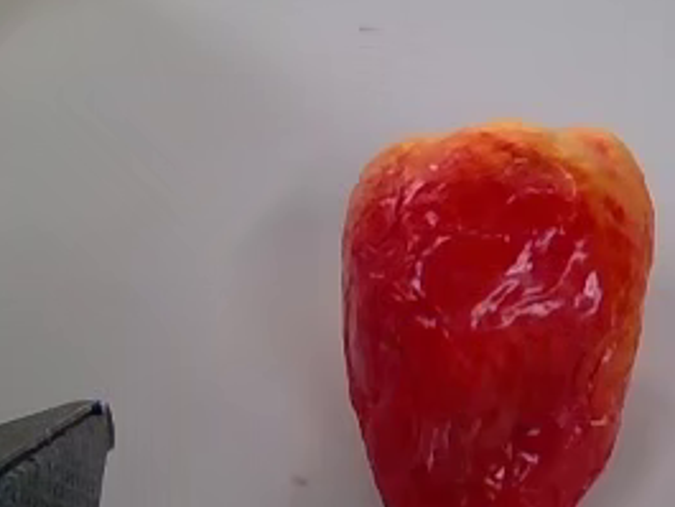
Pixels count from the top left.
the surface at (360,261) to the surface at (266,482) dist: 0.04 metres
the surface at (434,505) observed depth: 0.15 metres
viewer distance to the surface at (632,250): 0.17 metres
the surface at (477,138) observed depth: 0.17 metres
